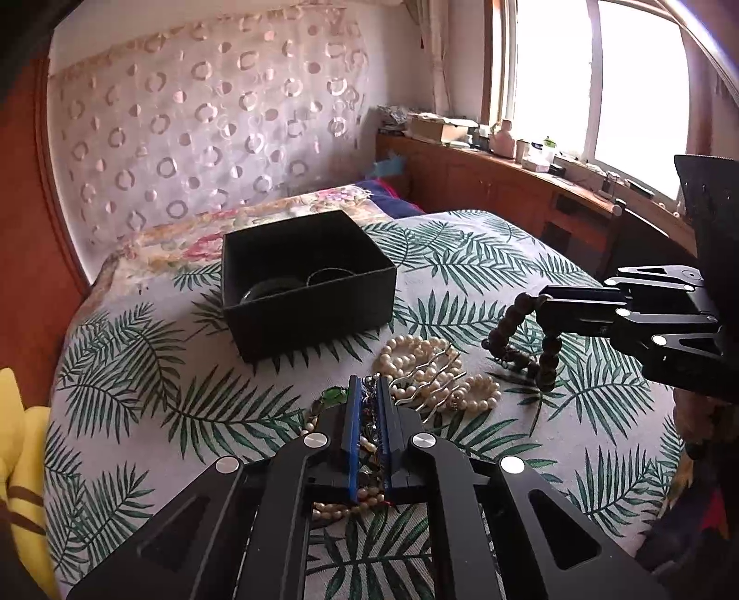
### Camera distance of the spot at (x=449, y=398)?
18.0 cm.

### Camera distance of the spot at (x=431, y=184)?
167.9 cm.

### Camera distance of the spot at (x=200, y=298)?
26.5 cm.

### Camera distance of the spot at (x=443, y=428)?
16.9 cm.

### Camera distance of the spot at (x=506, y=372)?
20.3 cm.

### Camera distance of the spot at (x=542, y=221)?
112.5 cm.

